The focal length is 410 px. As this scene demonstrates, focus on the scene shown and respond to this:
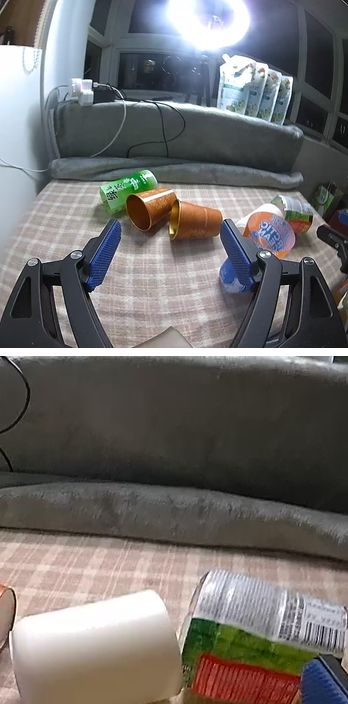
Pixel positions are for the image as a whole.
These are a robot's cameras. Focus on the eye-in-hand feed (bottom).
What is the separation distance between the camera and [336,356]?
1.567 ft

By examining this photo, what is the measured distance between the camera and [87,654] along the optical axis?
0.21 m

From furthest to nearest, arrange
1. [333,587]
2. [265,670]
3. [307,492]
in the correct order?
[307,492] → [333,587] → [265,670]

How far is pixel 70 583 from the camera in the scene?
36.1 centimetres

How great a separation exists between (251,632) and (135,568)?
0.19 m

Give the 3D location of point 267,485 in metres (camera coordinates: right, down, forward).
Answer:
(0.103, -0.050, 0.439)

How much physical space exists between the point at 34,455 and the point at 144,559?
179 mm

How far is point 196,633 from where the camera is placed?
8.74 inches

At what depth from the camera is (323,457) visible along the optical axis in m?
0.42

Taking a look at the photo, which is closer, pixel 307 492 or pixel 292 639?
pixel 292 639

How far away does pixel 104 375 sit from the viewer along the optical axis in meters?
0.39

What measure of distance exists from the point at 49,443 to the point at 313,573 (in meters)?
0.32

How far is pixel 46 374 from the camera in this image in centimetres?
39.3

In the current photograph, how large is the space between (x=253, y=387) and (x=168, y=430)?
0.10m

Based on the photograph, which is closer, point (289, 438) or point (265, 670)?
point (265, 670)

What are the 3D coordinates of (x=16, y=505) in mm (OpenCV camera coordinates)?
(-172, -29, 422)

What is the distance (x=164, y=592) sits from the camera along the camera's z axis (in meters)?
0.36
